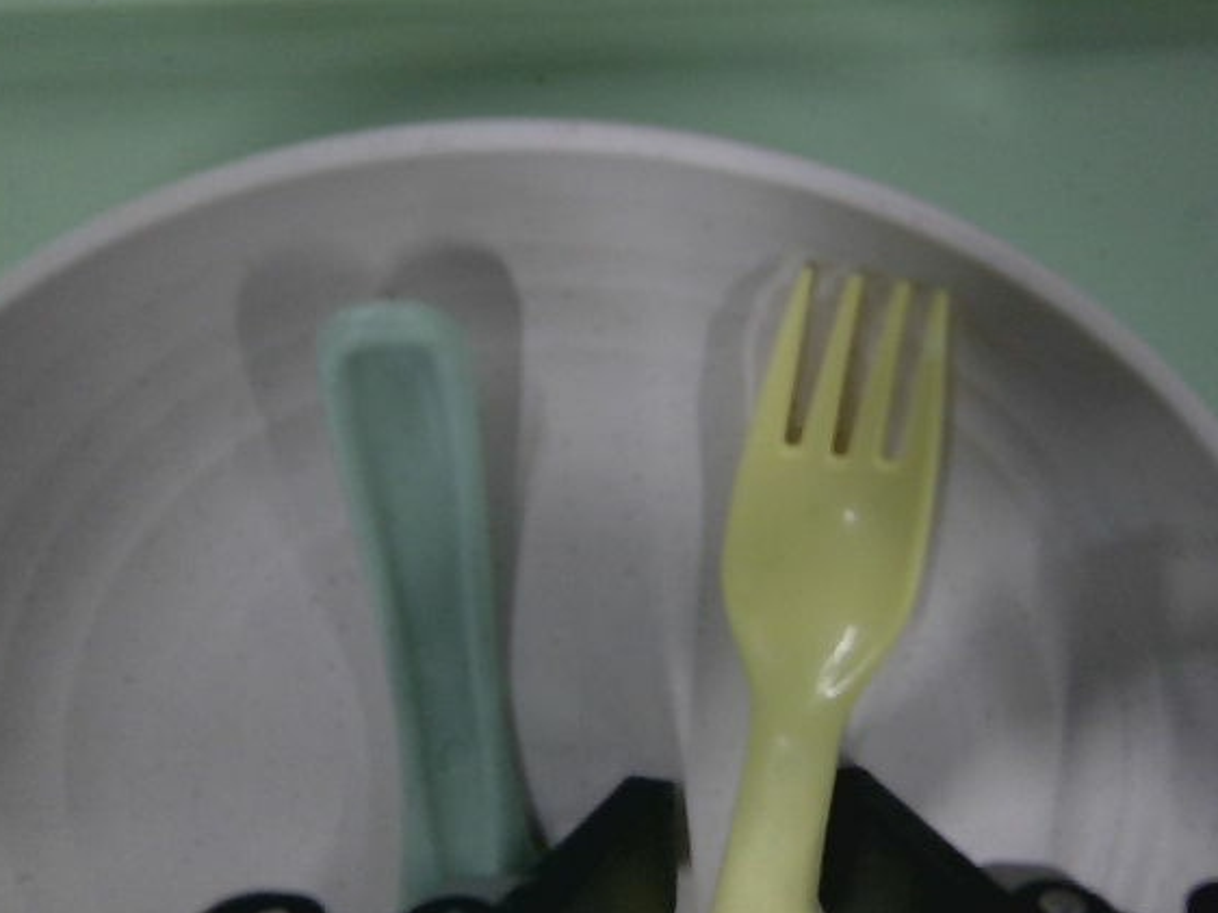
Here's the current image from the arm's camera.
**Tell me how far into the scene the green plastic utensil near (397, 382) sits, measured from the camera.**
12.3 centimetres

